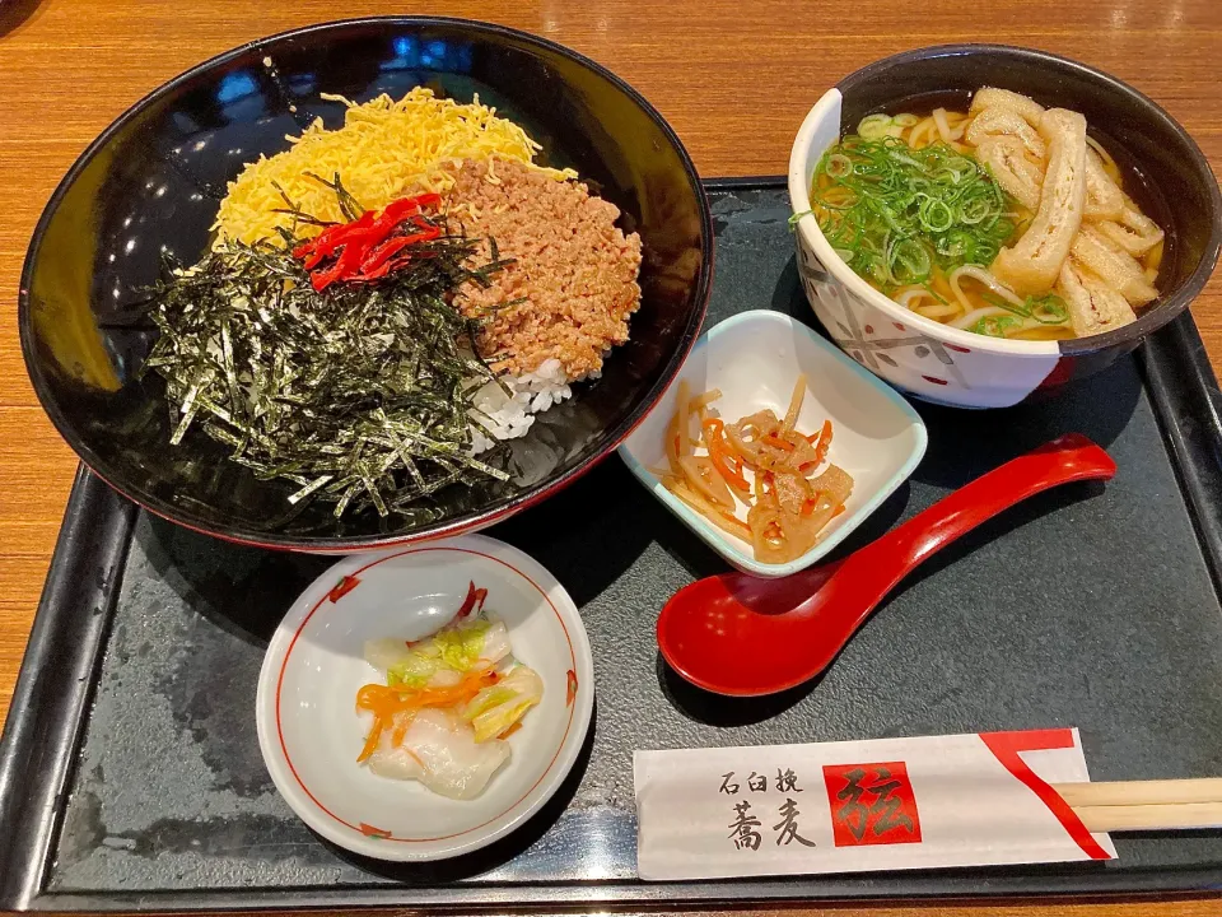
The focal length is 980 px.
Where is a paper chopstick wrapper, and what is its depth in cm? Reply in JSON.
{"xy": [863, 805], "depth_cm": 27.0}
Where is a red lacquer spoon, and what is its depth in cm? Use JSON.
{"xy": [845, 590], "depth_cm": 30.7}
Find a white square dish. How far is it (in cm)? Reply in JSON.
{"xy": [770, 381], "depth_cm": 34.8}
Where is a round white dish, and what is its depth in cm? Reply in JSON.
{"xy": [341, 668], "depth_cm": 29.4}
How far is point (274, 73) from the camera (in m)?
0.357
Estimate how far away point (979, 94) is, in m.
0.351
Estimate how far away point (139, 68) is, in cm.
45.7
